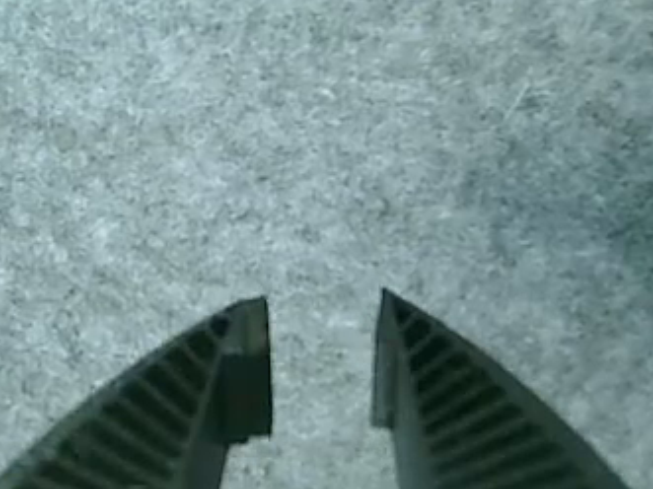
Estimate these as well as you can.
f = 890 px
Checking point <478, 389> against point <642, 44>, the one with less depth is point <478, 389>.
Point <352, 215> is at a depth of 18 cm.
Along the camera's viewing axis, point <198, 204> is 19 cm out.
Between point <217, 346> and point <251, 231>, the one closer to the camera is point <217, 346>.
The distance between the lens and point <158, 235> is 19 cm.
